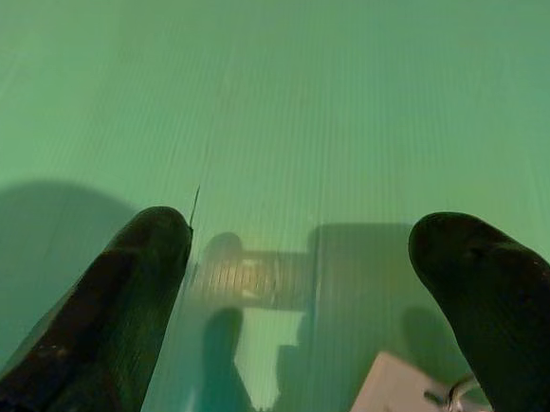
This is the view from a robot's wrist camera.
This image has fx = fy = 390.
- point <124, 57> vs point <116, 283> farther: Point <124, 57>.
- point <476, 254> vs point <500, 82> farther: Point <500, 82>.
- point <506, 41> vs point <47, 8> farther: Point <47, 8>.
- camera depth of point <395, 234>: 15.1 centimeters.
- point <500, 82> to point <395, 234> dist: 9.9 centimeters.
